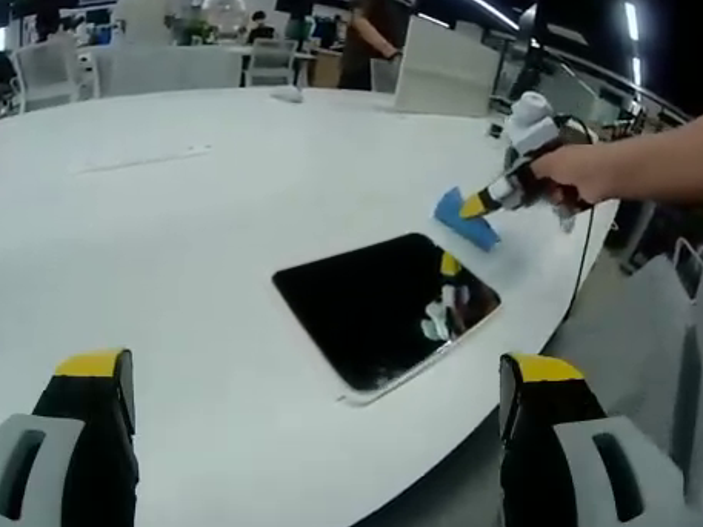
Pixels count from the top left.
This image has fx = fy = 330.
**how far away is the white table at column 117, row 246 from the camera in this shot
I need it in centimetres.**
33 centimetres

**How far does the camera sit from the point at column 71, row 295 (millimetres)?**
250 millimetres

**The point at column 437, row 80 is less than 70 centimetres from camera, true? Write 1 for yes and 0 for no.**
0

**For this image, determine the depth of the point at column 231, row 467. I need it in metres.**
0.19 metres

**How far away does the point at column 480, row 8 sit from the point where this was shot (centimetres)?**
389 centimetres

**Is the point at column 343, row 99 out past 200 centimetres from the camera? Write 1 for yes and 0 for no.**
0

